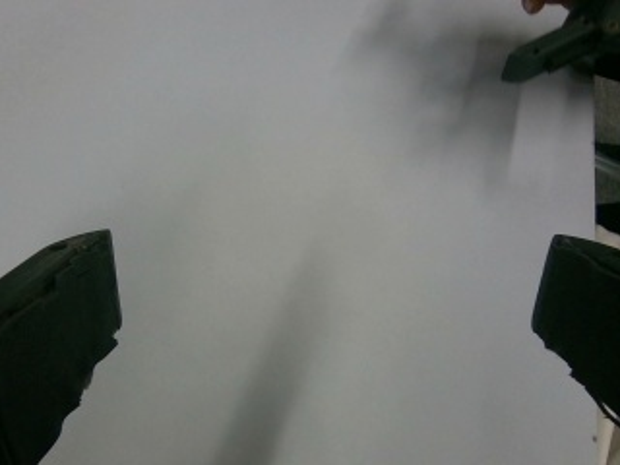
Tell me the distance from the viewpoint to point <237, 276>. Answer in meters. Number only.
0.203
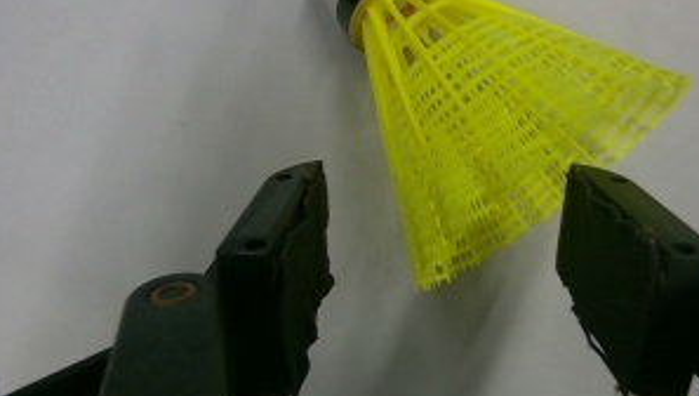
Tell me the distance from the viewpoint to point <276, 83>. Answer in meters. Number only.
0.139
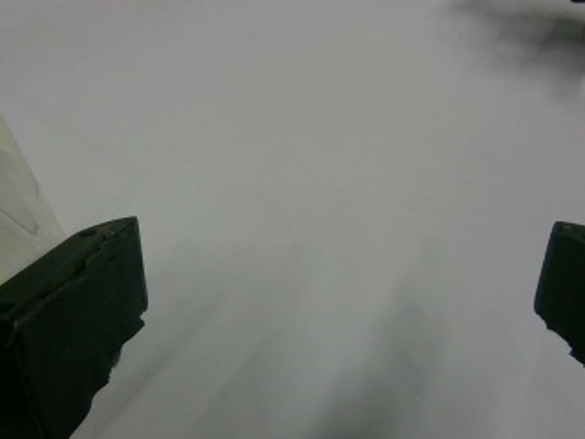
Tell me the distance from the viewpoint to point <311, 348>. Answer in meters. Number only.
0.139
